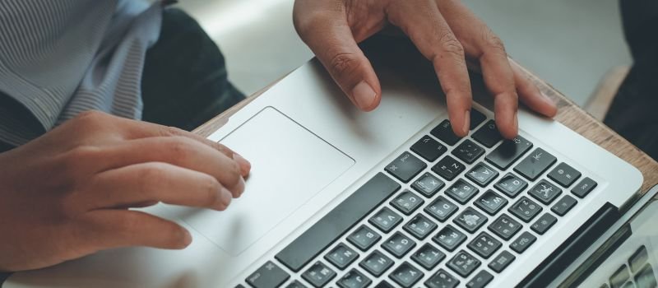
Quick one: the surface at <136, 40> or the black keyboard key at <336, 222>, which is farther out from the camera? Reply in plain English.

In terms of distance to the camera, between the black keyboard key at <336, 222> and the surface at <136, 40> the larger belongs to the surface at <136, 40>.

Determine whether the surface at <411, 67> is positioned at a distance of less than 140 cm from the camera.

yes

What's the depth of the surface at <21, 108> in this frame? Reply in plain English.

Relative to the camera, the surface at <21, 108> sits at a depth of 86.3 cm.

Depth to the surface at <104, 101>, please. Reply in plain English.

The surface at <104, 101> sits 91.7 cm from the camera.

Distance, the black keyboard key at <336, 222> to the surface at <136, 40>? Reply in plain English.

The straight-line distance between the black keyboard key at <336, 222> and the surface at <136, 40> is 30.3 cm.

